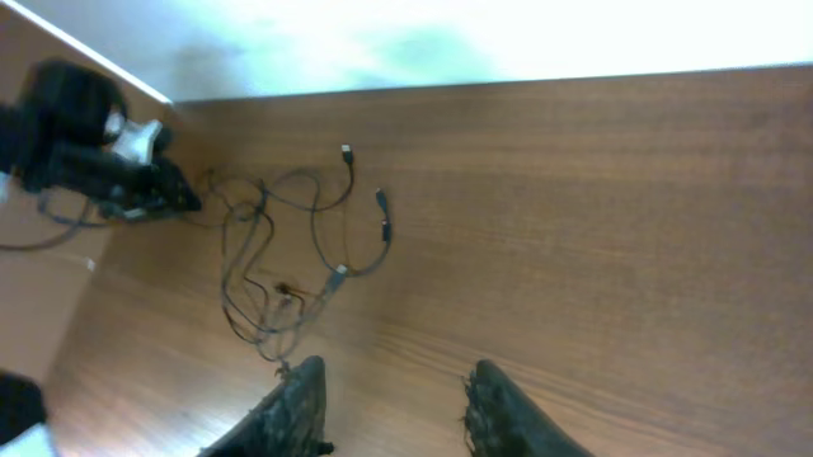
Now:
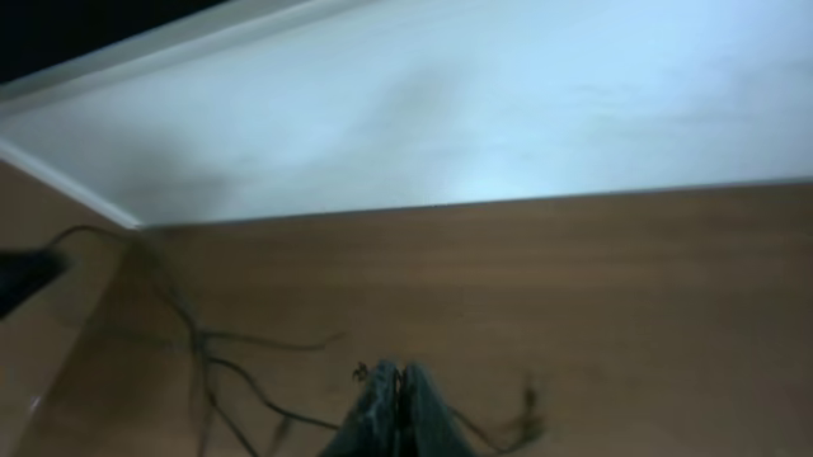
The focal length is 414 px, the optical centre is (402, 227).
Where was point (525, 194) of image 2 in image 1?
[579, 76]
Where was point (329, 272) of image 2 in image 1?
[355, 155]
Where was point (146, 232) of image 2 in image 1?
[179, 108]
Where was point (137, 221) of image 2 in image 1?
[168, 97]
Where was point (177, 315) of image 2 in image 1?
[208, 192]
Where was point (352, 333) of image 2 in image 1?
[375, 219]
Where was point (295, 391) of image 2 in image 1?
[316, 271]
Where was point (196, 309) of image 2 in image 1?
[226, 186]
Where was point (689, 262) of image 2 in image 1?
[768, 164]
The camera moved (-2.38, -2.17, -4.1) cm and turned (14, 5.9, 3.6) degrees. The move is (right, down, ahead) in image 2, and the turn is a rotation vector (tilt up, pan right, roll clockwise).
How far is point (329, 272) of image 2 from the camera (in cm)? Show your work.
In image 1: (355, 155)
Lens distortion: small
With the camera's turn undone = (355, 155) rotated by (-14, -5.9, -3.6) degrees = (310, 261)
Disparity in x = 310 − 329 = -19 px
Pixels from centre = 310 − 402 = -92 px
Depth = (focal length × move right − pixels from centre × move ahead) ÷ disparity = (414 × (-2.38) − (-92) × (-4.1)) ÷ (-19) = (-985.32 − 377.2) ÷ (-19) = -1362.52 ÷ (-19) = 71.7 cm
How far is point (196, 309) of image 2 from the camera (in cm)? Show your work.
In image 1: (226, 186)
Lens distortion: small
With the camera's turn undone = (226, 186) rotated by (-14, -5.9, -3.6) degrees = (172, 302)
Disparity in x = 172 − 196 = -24 px
Pixels from centre = 172 − 402 = -230 px
Depth = (focal length × move right − pixels from centre × move ahead) ÷ disparity = (414 × (-2.38) − (-230) × (-4.1)) ÷ (-24) = (-985.32 − 943) ÷ (-24) = -1928.32 ÷ (-24) = 80.3 cm
